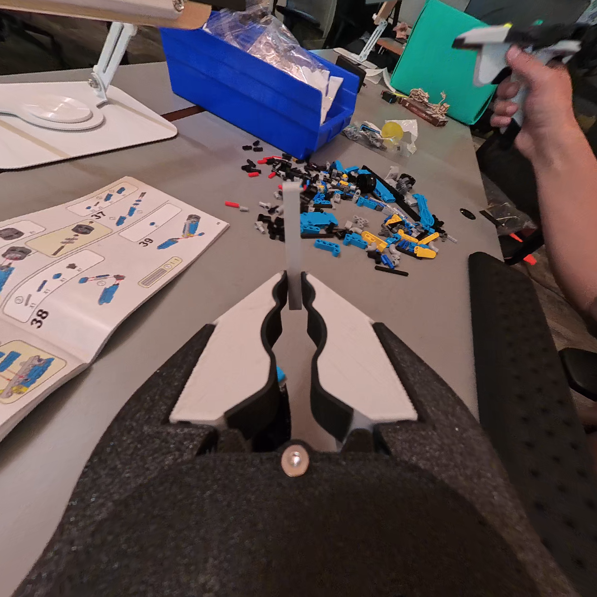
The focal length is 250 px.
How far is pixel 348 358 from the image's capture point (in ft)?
0.263

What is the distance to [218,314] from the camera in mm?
217

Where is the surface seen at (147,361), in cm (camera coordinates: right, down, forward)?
(-10.8, 4.5, 17.9)

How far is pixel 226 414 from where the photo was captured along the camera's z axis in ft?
0.210

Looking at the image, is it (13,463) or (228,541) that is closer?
(228,541)

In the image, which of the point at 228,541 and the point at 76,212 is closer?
the point at 228,541

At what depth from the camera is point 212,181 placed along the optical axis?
1.067ft

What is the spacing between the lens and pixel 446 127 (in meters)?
0.944

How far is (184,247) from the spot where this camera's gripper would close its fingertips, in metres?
0.150

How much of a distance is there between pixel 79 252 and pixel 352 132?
1.861 ft

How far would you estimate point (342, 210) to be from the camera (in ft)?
1.233

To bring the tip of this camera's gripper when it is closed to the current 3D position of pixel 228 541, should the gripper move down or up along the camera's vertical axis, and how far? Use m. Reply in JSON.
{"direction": "down", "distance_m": 0.054}

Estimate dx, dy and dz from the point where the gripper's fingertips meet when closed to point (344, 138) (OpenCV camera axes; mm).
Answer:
(102, -342, 405)

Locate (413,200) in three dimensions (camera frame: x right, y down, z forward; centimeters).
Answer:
(20.7, -17.7, 45.1)

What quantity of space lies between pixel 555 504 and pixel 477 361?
0.119 m

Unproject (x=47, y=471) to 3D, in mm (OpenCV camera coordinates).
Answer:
(-134, 92, 134)

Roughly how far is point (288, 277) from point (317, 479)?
4.11 inches

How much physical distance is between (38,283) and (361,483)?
0.774 feet

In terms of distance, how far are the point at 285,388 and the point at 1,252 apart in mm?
228

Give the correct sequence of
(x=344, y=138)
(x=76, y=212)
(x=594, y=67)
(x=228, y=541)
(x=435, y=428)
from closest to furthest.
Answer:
(x=228, y=541) → (x=435, y=428) → (x=76, y=212) → (x=594, y=67) → (x=344, y=138)

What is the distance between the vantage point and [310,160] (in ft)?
1.455

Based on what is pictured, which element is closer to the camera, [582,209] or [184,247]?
[184,247]

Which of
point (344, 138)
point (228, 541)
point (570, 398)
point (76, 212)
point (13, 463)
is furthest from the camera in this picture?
point (344, 138)

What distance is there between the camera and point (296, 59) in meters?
0.438

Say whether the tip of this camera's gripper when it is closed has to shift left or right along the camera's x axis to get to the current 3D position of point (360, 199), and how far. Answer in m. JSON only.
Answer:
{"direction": "right", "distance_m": 0.098}

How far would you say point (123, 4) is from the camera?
0.221 meters
